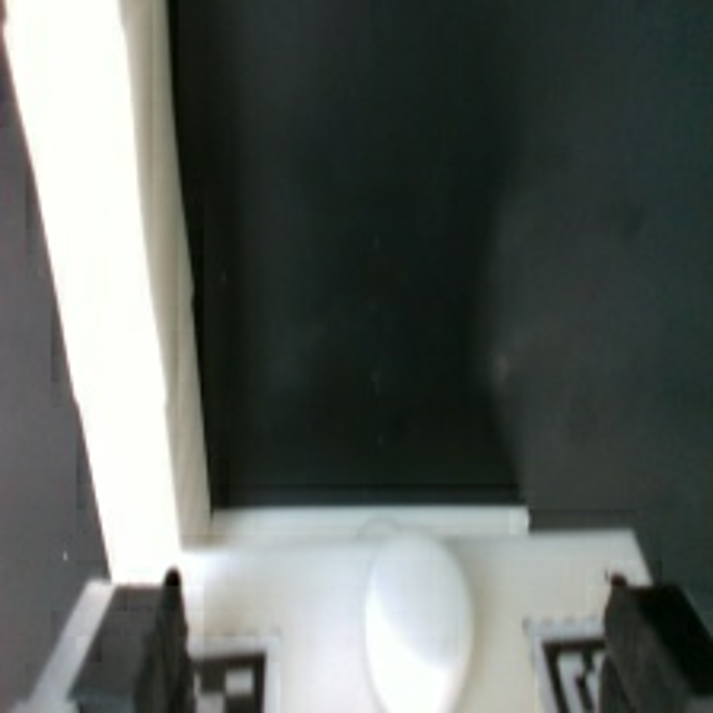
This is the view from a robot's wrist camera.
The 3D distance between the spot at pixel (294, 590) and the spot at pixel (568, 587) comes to 6 cm.
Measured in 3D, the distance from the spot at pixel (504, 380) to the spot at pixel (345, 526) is 6 cm.
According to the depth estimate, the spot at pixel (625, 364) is 17 cm from the camera.
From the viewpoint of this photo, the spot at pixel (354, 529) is 18 cm away.
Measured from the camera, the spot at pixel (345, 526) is 18 cm away.
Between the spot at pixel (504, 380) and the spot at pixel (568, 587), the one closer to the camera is the spot at pixel (568, 587).
